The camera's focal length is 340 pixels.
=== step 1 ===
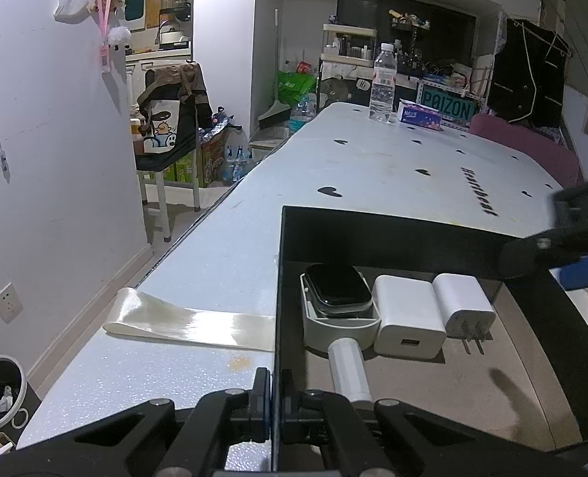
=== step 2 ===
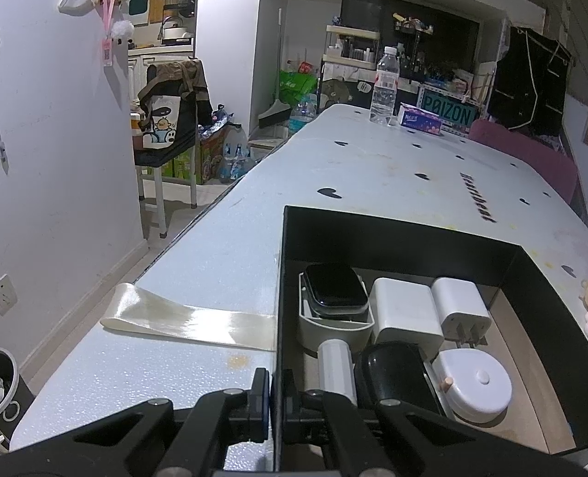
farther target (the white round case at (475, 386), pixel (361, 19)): pixel (361, 19)
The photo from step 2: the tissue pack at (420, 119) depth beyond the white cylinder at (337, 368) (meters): 0.717
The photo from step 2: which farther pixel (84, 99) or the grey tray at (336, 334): pixel (84, 99)
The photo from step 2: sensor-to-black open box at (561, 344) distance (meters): 0.172
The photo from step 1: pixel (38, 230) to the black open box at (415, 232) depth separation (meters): 0.582
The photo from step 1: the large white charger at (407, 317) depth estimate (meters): 0.201
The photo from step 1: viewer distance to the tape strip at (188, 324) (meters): 0.212
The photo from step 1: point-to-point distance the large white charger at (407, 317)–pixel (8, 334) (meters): 1.058
